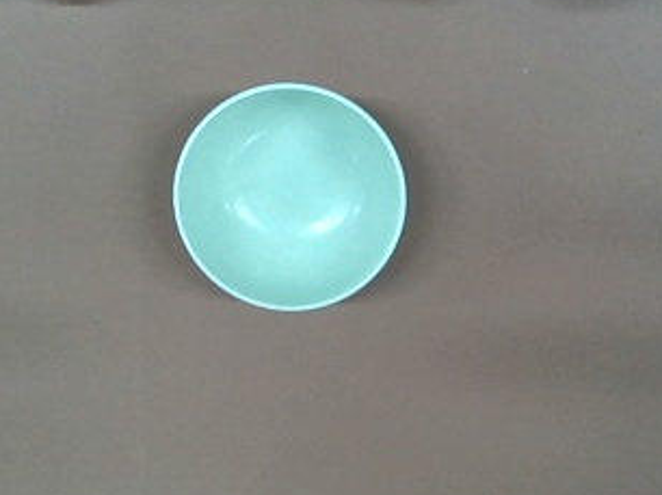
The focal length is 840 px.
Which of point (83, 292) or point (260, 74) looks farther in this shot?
point (83, 292)

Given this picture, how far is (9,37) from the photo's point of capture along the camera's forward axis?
522 mm

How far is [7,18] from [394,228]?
0.890 feet

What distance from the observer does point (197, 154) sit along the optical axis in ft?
1.628

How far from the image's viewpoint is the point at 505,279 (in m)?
0.557

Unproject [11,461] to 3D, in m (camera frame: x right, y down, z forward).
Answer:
(-0.226, 0.152, 0.596)

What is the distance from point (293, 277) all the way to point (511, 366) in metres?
0.167

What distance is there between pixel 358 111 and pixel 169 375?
0.229 m

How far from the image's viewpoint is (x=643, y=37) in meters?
0.515

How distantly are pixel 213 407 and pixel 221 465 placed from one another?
0.046m

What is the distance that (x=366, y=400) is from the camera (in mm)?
581

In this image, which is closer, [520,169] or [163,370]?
[520,169]

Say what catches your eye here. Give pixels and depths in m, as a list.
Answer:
- green bowl (288, 195): 0.533 m

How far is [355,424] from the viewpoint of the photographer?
586 mm

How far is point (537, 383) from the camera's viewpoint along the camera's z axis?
575mm

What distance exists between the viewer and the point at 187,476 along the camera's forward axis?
1.961 ft

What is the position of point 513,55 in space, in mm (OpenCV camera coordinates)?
(114, -120, 519)

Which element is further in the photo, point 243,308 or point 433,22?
point 243,308
